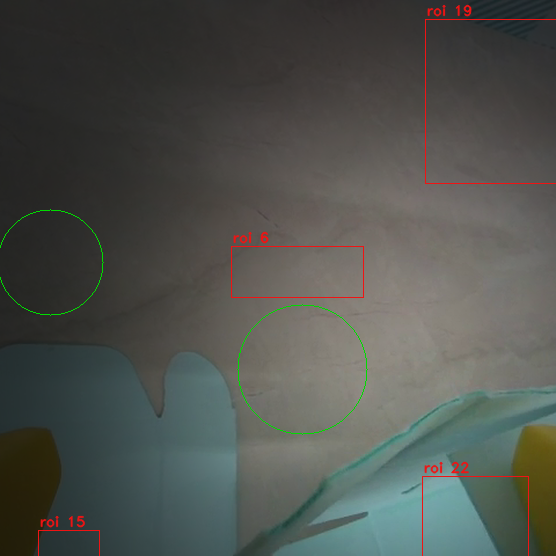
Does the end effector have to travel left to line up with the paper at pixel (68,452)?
yes
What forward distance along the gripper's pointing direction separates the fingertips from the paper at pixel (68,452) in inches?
Close to 3.7 in.
